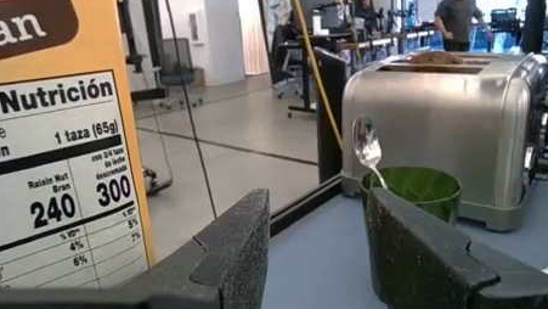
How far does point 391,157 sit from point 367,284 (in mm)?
192

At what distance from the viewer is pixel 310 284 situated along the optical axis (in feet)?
1.364

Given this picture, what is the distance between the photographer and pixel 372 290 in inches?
15.63

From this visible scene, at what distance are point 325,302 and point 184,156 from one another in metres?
3.572

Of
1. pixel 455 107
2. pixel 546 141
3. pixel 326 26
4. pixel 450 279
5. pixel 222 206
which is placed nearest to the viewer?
pixel 450 279

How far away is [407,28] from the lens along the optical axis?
485.6cm

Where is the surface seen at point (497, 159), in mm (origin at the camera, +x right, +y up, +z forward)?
(262, -6, 448)

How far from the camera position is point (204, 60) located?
6.245 metres

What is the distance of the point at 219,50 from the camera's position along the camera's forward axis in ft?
20.436

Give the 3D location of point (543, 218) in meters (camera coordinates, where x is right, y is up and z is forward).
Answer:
(0.346, -0.082, 0.490)

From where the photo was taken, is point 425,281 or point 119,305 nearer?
point 119,305

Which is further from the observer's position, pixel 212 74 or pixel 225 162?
pixel 212 74

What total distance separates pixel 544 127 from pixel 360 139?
360 mm

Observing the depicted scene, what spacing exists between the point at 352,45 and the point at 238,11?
233.8 cm

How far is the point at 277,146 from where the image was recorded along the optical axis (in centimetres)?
379.8

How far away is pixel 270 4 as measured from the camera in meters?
5.872

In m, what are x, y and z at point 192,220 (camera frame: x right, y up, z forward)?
(-0.516, -0.420, 2.559)

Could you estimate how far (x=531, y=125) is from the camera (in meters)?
0.473

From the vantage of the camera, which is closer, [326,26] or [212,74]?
[326,26]

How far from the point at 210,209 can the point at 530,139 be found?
7.765ft

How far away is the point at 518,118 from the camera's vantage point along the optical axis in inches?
17.11

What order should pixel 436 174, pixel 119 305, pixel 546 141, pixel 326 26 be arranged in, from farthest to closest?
pixel 326 26 → pixel 546 141 → pixel 436 174 → pixel 119 305

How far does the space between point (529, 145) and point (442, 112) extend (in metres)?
0.115
